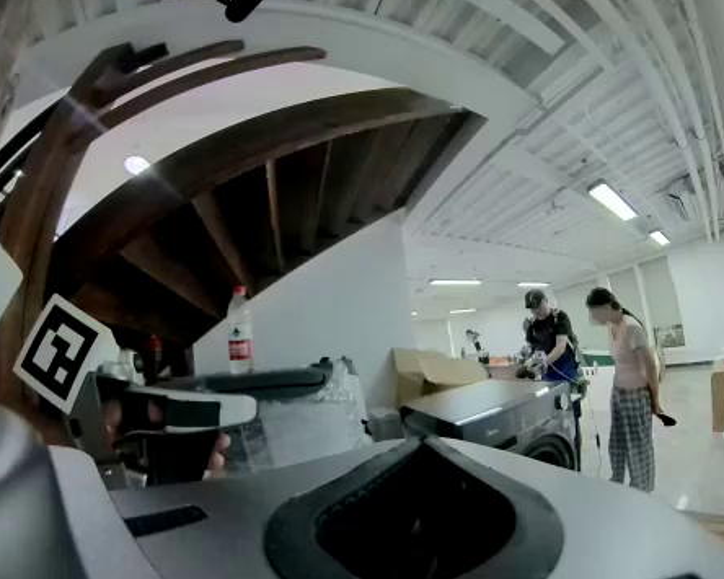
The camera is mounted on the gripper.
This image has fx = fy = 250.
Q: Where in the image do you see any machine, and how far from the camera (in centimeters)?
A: 507,415, 61.2 centimetres
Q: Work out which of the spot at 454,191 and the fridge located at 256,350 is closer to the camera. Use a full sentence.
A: I can't answer that: there isn't a fridge in the photo.
